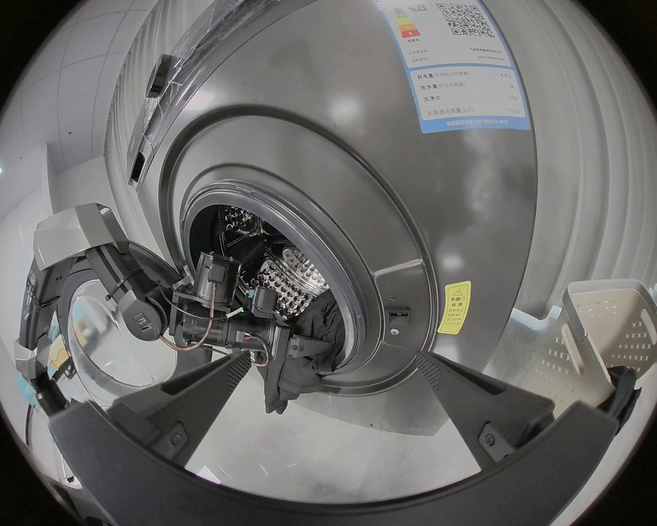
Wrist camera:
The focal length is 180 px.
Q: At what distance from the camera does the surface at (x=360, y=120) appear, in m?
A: 0.081
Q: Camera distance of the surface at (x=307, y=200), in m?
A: 0.130
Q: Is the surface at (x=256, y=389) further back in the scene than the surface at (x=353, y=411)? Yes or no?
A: Yes.
